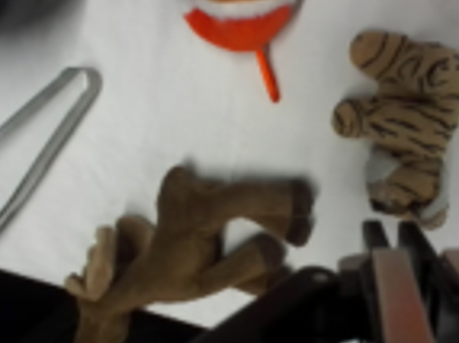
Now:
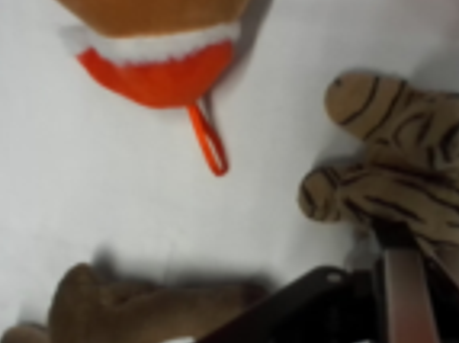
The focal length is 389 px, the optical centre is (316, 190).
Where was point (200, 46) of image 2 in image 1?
[274, 7]
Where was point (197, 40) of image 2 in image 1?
[272, 3]
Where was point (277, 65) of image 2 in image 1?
[317, 23]
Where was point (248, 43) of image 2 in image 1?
[298, 7]
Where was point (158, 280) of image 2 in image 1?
[227, 180]
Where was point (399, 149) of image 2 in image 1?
[401, 80]
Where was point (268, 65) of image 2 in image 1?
[311, 23]
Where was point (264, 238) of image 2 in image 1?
[304, 150]
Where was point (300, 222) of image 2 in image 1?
[332, 138]
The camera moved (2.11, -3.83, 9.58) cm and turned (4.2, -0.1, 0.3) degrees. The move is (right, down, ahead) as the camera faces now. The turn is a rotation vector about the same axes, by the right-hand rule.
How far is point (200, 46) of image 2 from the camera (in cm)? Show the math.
Same point in image 1: (274, 7)
Lens distortion: small
Without the rotation = (274, 7) rotated by (-4.2, 0.1, -0.3) degrees = (275, 41)
Disparity in x = 275 − 200 = 75 px
Pixels from centre = 275 − 316 = -41 px
Depth = (focal length × move right − pixels from centre × move ahead) / disparity = (389 × 2.11 − (-41) × 9.58) / 75 = (820.79 − (-392.78)) / 75 = 1213.57 / 75 = 16.2 cm
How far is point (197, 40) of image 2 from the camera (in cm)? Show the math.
Same point in image 1: (272, 3)
Lens distortion: small
Without the rotation = (272, 3) rotated by (-4.2, 0.1, -0.3) degrees = (273, 37)
Disparity in x = 273 − 197 = 76 px
Pixels from centre = 273 − 316 = -43 px
Depth = (focal length × move right − pixels from centre × move ahead) / disparity = (389 × 2.11 − (-43) × 9.58) / 76 = (820.79 − (-411.94)) / 76 = 1232.73 / 76 = 16.2 cm
